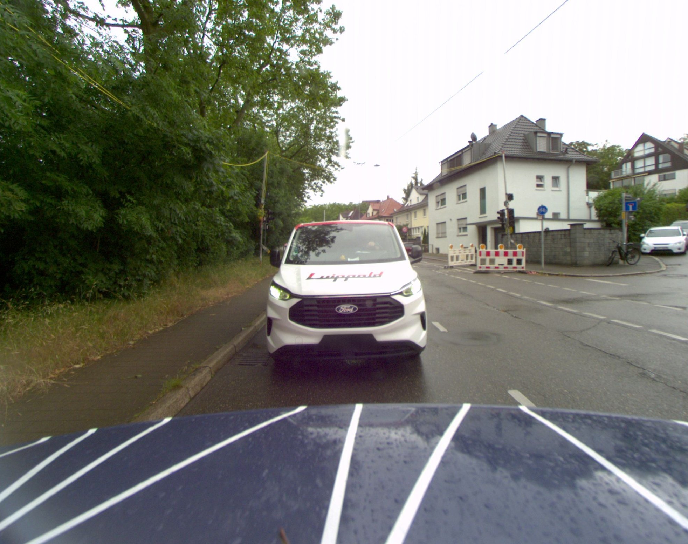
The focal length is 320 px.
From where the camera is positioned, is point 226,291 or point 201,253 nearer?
point 226,291

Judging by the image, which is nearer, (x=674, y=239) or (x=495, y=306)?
(x=495, y=306)

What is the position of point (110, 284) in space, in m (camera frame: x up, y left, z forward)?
(-0.23, 4.83, 6.94)

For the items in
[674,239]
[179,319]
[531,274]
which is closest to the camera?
[179,319]

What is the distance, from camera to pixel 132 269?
7168 mm

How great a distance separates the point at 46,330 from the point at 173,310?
1.82 m

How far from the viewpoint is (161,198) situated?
688 cm

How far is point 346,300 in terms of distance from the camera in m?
3.50

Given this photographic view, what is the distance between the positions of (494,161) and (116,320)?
81.9ft

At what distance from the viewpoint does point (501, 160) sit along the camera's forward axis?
22548mm

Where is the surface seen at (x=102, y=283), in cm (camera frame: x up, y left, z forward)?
(-20, 483, 670)

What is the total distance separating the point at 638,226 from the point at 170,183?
85.7ft

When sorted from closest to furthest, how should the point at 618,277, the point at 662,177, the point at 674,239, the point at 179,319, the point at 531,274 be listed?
the point at 179,319, the point at 618,277, the point at 531,274, the point at 674,239, the point at 662,177

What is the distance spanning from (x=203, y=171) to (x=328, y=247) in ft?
8.48

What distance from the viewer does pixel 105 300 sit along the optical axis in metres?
7.15

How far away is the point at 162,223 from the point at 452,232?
2820cm

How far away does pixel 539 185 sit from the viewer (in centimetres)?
2436

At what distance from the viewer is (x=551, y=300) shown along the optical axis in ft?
27.3

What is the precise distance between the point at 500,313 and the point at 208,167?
686cm

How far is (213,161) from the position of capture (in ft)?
19.1

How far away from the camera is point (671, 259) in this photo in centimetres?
1578

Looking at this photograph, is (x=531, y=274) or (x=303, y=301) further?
(x=531, y=274)

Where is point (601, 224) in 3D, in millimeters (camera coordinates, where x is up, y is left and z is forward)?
(3234, -17504, 20523)
